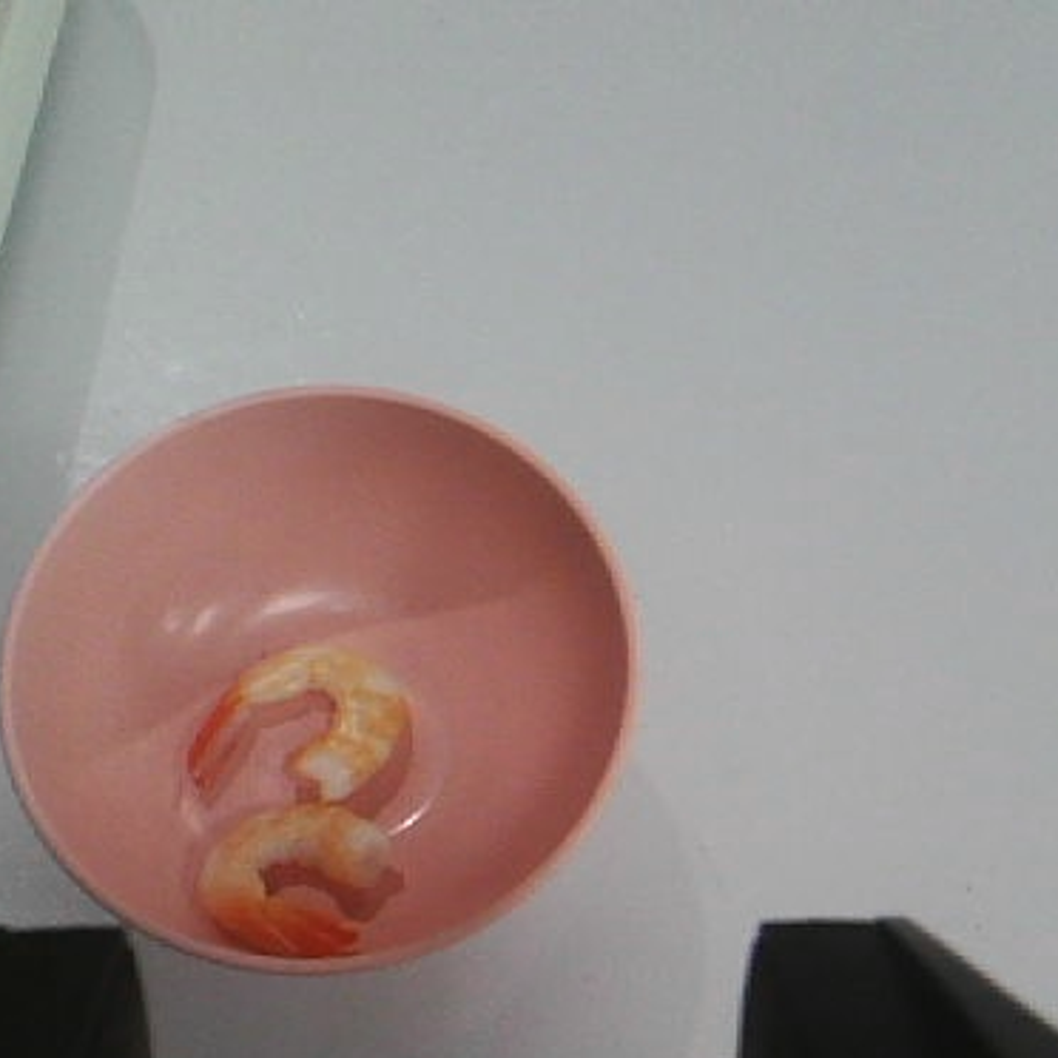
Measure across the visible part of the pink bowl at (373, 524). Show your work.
True span ≈ 13.3 cm
Edges: (1, 681), (632, 681)
Span in the image = 632 - 1 = 631 px
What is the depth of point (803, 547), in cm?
37.4
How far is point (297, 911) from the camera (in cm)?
30.9
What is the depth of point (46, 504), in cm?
38.3
